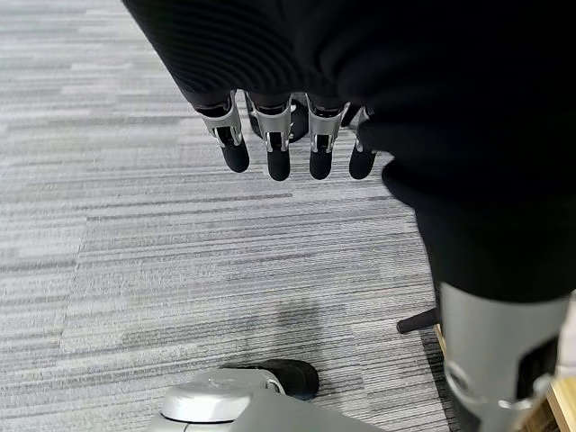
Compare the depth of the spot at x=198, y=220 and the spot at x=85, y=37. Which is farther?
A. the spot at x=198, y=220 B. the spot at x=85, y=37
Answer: B
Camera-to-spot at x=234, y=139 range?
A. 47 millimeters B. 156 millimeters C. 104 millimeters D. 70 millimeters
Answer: B
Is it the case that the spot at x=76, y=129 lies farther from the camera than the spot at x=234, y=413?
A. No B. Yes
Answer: B
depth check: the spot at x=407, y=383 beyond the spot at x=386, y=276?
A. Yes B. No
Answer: B
